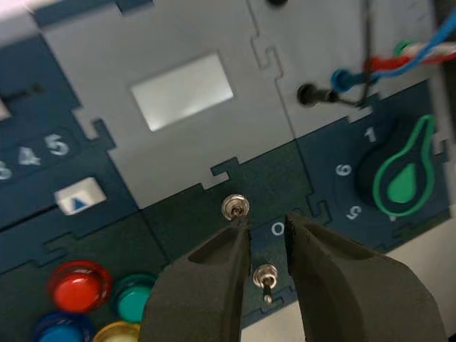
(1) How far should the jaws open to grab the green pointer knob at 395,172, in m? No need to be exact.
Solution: Around 0.04 meters.
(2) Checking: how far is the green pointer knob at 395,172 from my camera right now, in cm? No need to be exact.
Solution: Around 18 centimeters.
